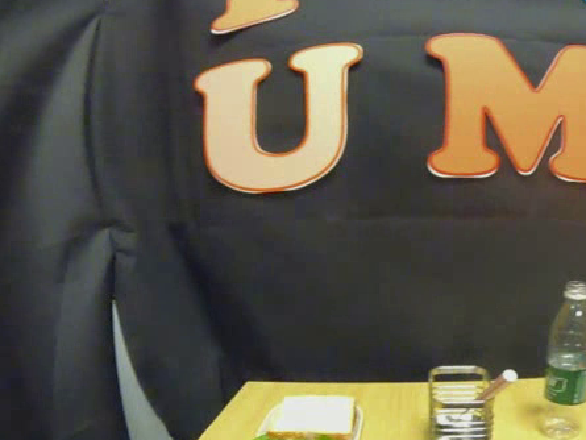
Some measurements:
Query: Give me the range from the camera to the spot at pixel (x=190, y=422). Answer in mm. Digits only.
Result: 808
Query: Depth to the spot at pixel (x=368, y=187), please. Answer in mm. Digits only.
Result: 730
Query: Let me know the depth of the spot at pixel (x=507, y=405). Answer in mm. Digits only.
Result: 503
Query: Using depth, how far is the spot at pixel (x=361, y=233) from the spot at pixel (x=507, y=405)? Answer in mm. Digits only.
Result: 411
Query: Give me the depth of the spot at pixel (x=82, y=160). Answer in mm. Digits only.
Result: 774
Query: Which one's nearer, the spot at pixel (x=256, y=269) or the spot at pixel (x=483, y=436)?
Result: spot at pixel (x=483, y=436)
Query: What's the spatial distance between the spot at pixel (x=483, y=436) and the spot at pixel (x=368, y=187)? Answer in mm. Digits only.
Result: 496
